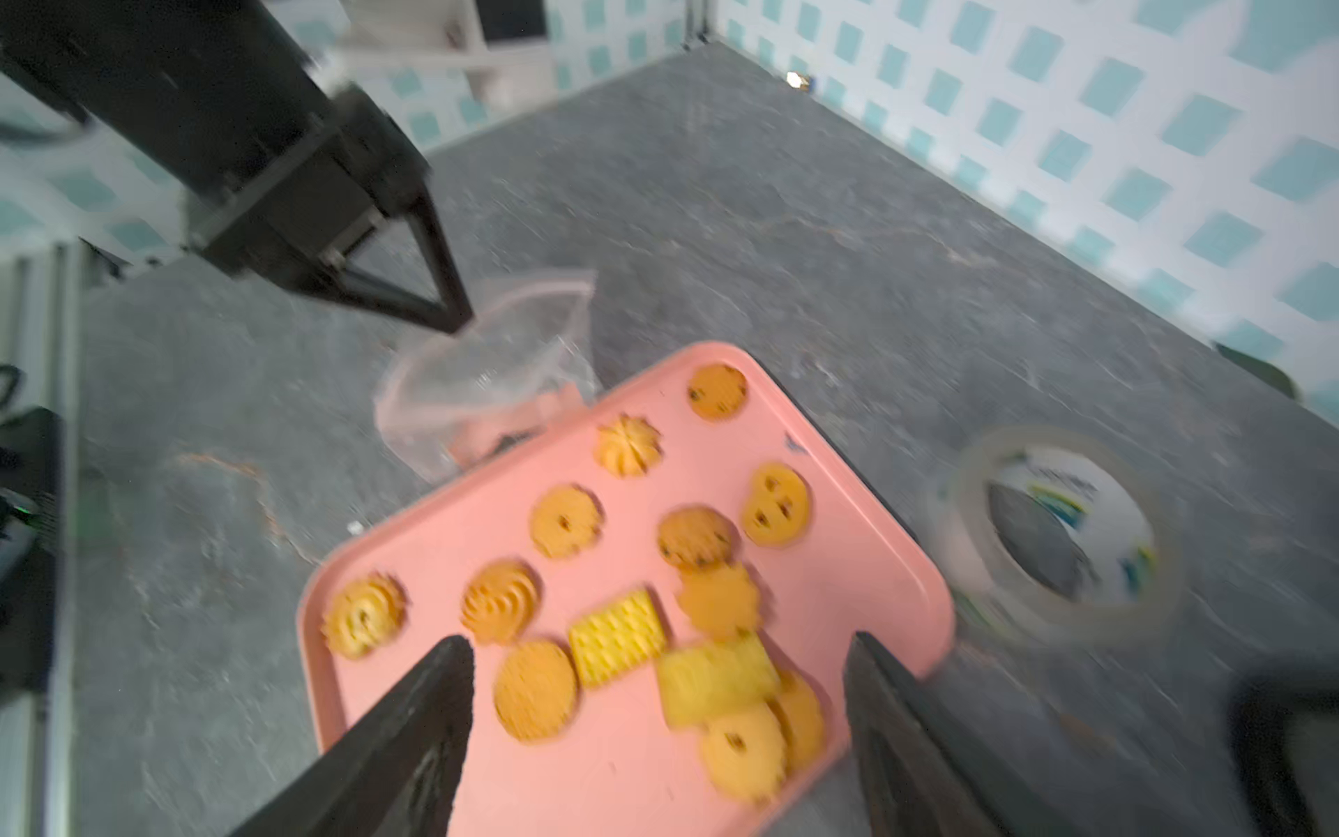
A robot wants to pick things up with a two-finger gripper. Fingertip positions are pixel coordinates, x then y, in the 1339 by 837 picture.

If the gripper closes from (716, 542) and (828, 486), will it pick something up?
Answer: No

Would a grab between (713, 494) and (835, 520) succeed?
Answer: Yes

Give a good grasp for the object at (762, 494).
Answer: [[727, 490], [823, 532]]

